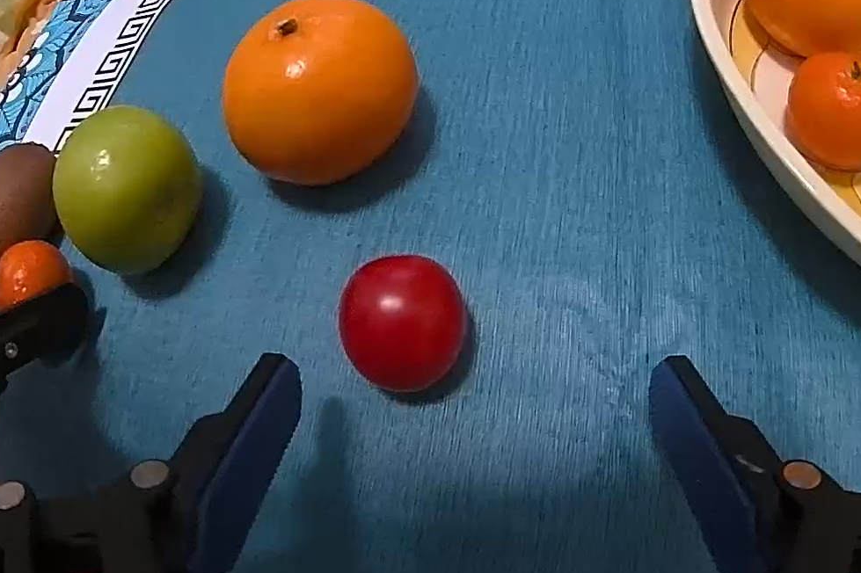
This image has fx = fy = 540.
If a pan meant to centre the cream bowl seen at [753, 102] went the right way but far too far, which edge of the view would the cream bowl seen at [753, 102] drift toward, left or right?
left

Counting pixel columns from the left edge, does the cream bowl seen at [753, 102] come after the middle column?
yes

